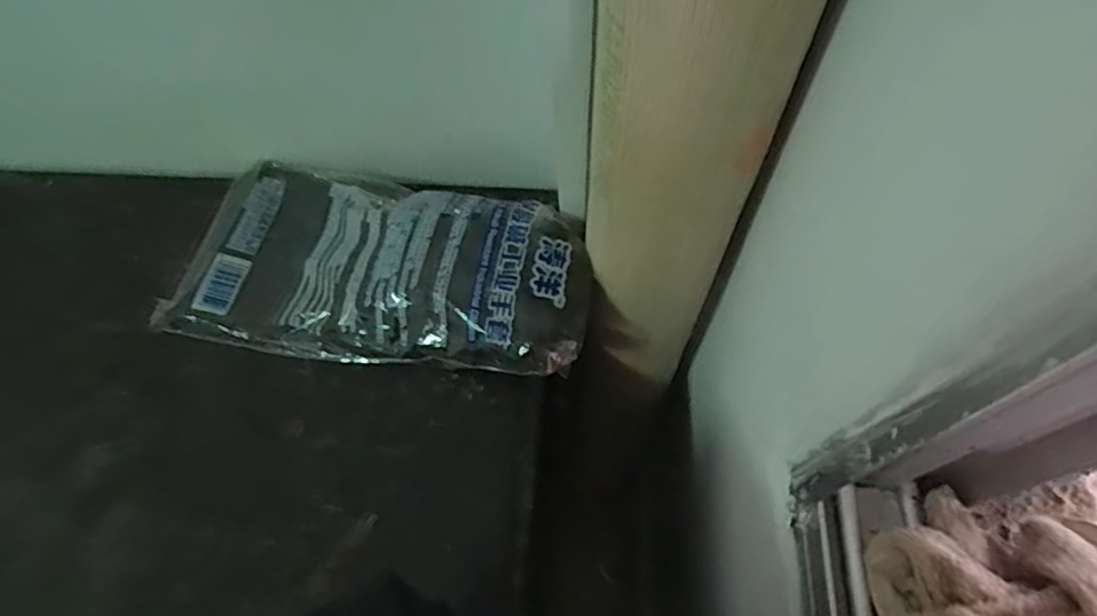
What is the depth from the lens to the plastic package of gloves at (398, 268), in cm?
54.0
